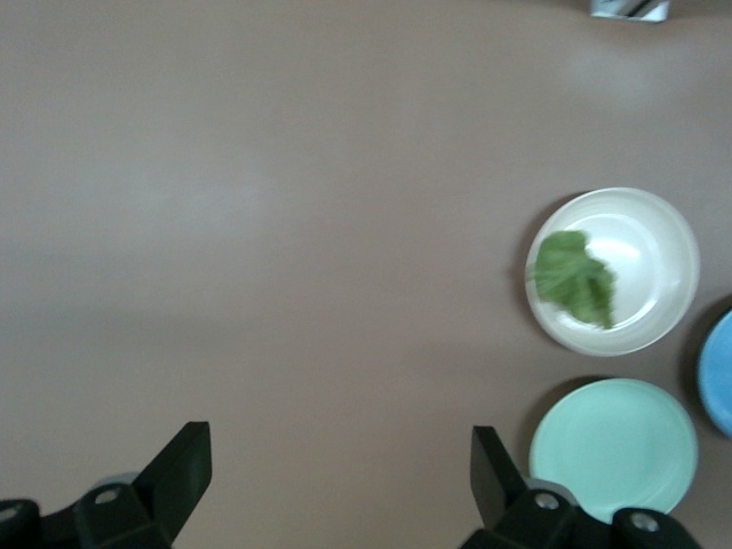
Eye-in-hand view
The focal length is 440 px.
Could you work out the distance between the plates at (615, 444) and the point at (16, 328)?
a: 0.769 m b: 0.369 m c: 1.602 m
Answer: a
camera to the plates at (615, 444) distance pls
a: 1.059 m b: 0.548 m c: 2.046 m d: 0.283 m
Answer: b
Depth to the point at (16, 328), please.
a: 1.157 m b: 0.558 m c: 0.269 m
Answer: b
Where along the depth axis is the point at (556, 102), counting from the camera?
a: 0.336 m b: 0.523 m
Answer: b
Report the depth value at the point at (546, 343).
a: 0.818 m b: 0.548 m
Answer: b
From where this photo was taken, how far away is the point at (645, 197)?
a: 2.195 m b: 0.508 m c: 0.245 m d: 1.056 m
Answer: b
